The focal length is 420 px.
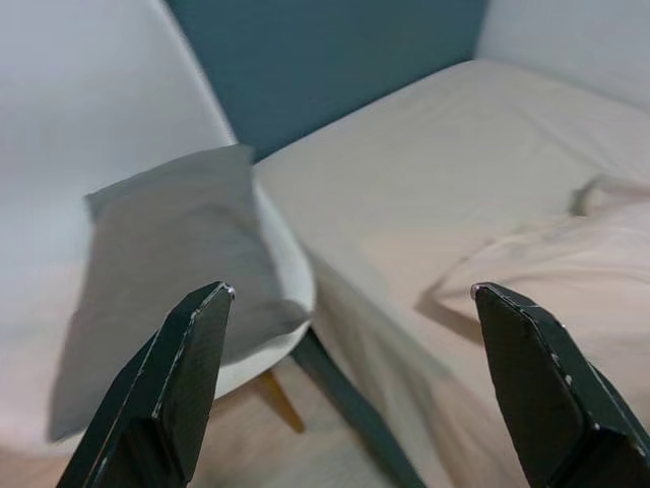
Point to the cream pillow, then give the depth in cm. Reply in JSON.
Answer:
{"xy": [569, 263], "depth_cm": 48.8}

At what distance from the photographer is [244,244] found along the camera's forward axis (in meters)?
0.514

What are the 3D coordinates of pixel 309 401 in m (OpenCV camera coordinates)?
(-0.042, 0.346, 0.921)

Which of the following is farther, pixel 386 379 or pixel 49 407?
pixel 386 379

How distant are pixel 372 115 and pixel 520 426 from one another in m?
0.898

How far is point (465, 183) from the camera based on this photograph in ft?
2.583

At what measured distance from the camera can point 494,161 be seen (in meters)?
0.820

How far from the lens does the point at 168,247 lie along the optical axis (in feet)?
1.683

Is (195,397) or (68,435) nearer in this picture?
(195,397)

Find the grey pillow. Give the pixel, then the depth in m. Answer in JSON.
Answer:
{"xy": [173, 254], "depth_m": 0.505}

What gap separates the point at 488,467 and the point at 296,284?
330mm

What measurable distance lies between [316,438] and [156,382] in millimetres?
879

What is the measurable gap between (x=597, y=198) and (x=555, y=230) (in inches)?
9.09

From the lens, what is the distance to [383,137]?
86.8 centimetres

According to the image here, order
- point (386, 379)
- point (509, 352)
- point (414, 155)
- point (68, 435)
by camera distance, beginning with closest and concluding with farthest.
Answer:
point (509, 352)
point (68, 435)
point (386, 379)
point (414, 155)

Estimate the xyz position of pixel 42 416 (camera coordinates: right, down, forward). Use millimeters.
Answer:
(-322, 194, 472)

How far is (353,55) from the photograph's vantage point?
0.852 m

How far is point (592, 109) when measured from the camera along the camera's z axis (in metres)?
0.923

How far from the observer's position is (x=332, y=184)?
0.784 metres
